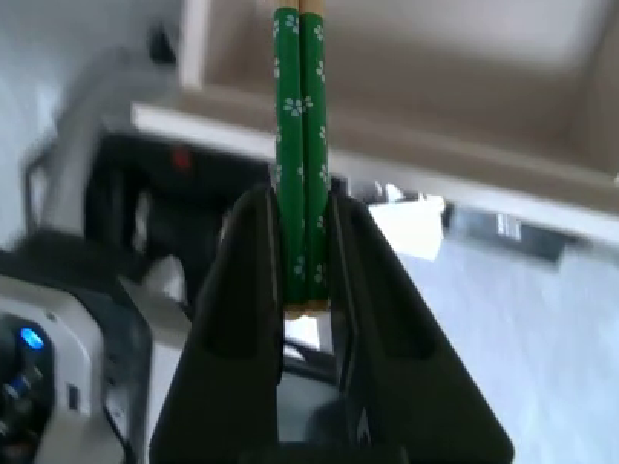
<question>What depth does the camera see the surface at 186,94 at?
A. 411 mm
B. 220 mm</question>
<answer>A</answer>
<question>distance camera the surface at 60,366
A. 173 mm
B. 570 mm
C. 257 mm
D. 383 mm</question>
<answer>D</answer>
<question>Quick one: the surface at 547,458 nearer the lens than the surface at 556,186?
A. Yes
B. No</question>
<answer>B</answer>
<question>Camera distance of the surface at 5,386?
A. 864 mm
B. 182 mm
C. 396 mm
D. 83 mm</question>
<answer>C</answer>
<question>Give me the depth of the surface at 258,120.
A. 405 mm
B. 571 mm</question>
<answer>A</answer>
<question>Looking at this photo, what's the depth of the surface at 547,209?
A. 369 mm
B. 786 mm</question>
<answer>A</answer>
